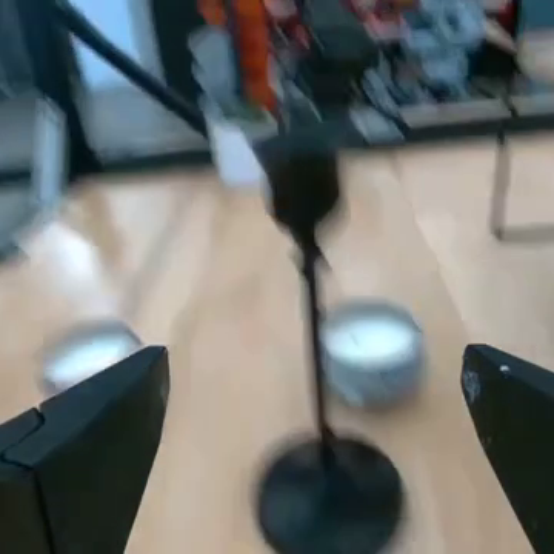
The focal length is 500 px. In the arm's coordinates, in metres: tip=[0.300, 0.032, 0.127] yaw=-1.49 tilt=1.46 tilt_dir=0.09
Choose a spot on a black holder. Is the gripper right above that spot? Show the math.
Black holder: pixel (331, 497)
Spot straight below the gripper: below the picture
Error right in the picture: about 0.003 m
Error up in the picture: about 0.066 m
Picture right, in the arm's axes = (cos(yaw), sin(yaw)) = (cos(-1.49), sin(-1.49)) = (0.081, -0.997)
Picture up, in the arm's axes = (-sin(yaw), cos(yaw)) = (0.997, 0.081)
Move = error right * picture right + error up * picture up = 0.003 * (0.081, -0.997) + 0.066 * (0.997, 0.081) = (0.066, 0.002) m
Target = tip + move = (0.300, 0.032) + (0.066, 0.002) = (0.366, 0.034) m
Distance to move = sqrt(0.066^2 + 0.002^2) = 0.066 m
Lined up (within 0.02 m)? 0.066 >= 0.02, so no
